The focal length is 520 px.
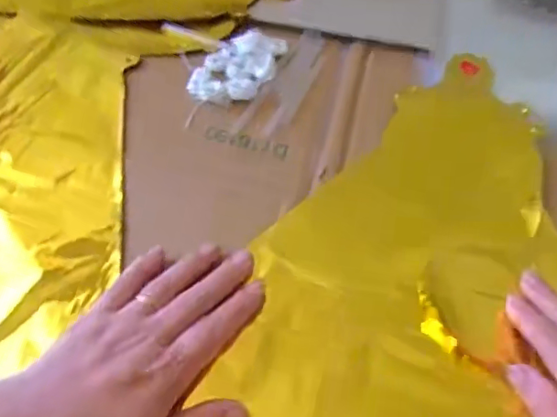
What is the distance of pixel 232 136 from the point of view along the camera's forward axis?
16.02 inches

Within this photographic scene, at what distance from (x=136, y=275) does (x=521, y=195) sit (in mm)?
278

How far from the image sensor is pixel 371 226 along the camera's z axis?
1.219 feet

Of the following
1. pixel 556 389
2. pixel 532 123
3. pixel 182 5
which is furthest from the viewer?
pixel 182 5

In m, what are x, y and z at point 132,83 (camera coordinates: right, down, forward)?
(-0.120, -0.102, 0.429)

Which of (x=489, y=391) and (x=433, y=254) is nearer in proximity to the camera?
(x=489, y=391)

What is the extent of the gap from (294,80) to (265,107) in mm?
39

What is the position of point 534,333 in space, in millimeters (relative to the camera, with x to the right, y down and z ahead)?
(154, 75, 316)

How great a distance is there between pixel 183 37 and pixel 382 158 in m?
0.20

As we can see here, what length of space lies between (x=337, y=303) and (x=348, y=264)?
0.03 meters

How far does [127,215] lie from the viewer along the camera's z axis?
1.175 ft

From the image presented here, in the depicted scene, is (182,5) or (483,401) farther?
(182,5)

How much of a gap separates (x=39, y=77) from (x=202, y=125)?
14.3 centimetres

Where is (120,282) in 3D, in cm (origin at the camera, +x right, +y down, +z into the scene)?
(-9.5, 4.4, 31.4)

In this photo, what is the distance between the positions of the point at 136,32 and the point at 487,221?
33.1cm

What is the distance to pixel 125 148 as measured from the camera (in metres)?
0.39

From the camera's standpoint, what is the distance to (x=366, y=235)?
1.205ft

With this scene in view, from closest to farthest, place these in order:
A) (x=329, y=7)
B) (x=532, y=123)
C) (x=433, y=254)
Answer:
1. (x=433, y=254)
2. (x=532, y=123)
3. (x=329, y=7)

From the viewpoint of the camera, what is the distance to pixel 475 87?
443 mm

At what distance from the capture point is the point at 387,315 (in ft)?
1.11

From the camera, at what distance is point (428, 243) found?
0.37 metres

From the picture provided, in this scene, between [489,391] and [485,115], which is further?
[485,115]

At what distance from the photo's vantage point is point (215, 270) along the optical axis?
1.085ft
